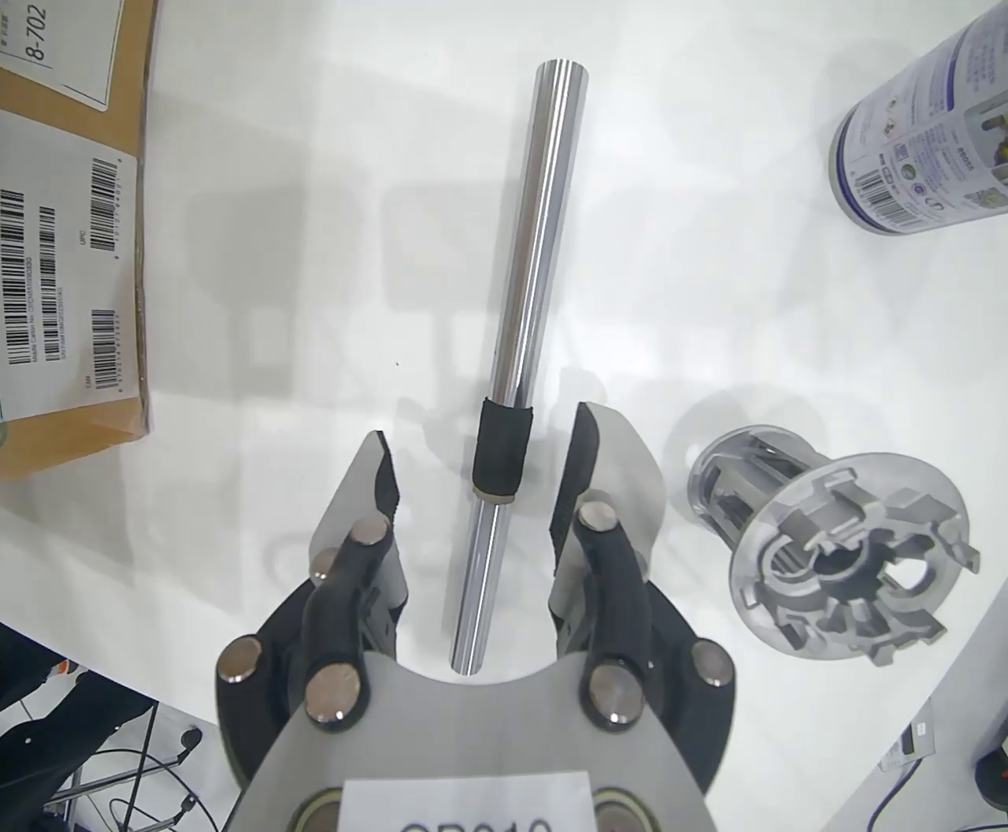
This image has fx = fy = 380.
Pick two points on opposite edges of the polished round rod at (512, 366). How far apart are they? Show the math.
Real size: about 1.6 cm
Opposite edges: (492, 363), (535, 370)
Size in the image = sqrt((535 - 492)^2 + (370 - 363)^2) = 44 px
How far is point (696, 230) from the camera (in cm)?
12.1
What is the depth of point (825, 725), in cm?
15.9
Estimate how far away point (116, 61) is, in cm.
12.1
